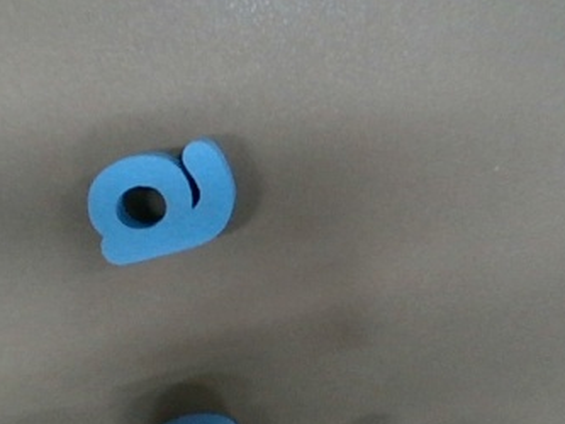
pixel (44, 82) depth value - 14.7 centimetres
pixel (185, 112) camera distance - 15.0 centimetres
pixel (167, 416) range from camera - 16.6 centimetres
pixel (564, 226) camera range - 15.9 centimetres
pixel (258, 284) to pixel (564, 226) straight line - 7.5 centimetres
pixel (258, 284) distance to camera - 15.9 centimetres
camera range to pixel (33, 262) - 15.6 centimetres
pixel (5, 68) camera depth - 14.6 centimetres
